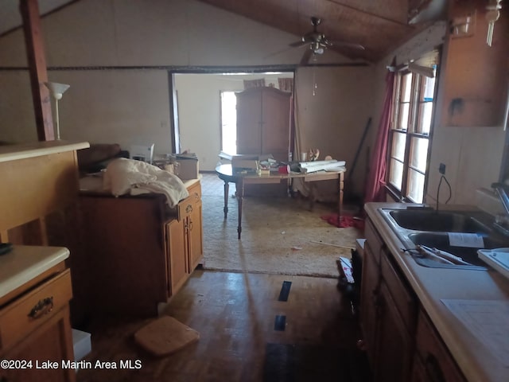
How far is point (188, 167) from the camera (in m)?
3.074
